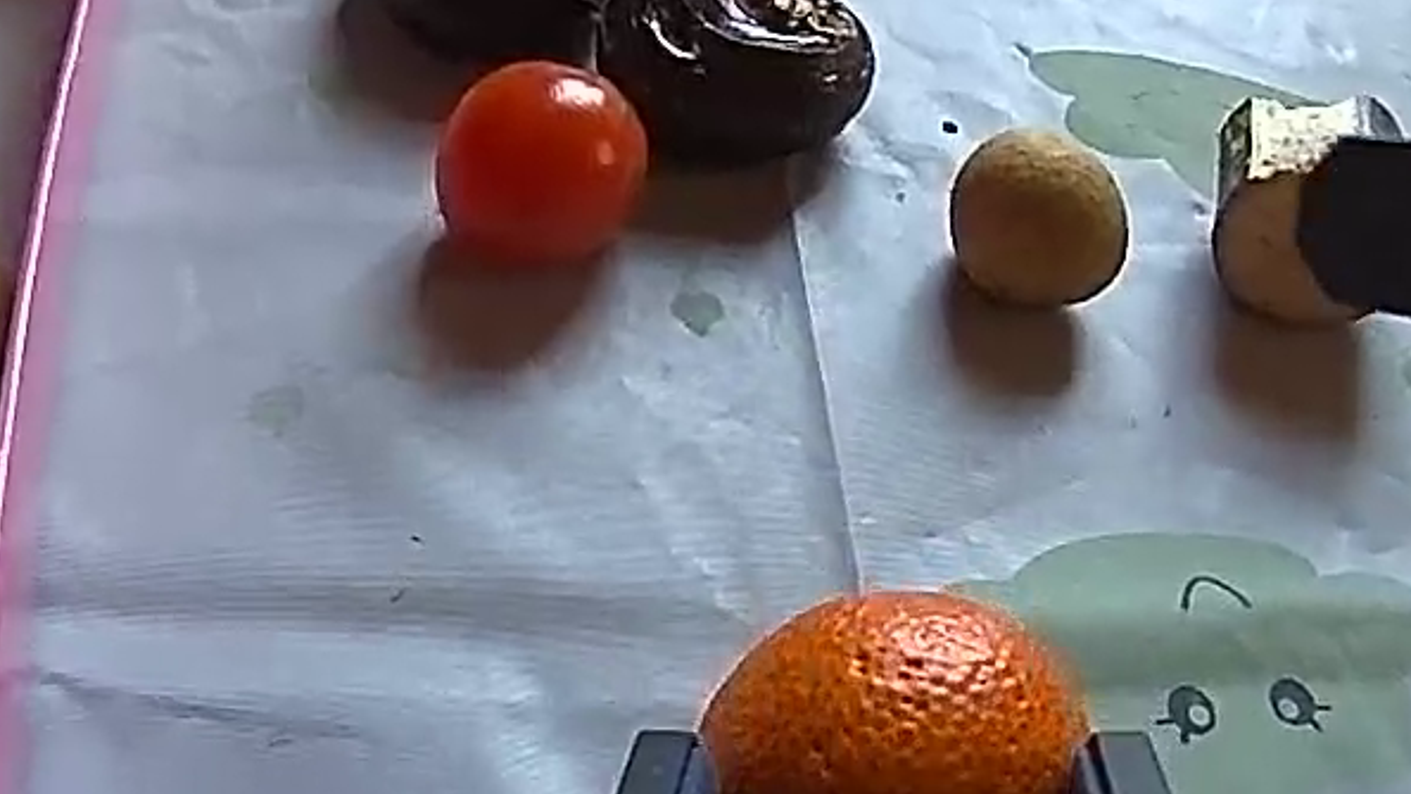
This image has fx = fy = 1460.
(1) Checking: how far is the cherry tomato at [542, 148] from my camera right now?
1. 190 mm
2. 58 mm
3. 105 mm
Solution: 1
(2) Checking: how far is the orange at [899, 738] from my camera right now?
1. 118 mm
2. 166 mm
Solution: 1
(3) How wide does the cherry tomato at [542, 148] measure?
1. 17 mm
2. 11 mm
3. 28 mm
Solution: 3
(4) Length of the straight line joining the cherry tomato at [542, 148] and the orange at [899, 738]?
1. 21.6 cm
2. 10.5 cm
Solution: 2
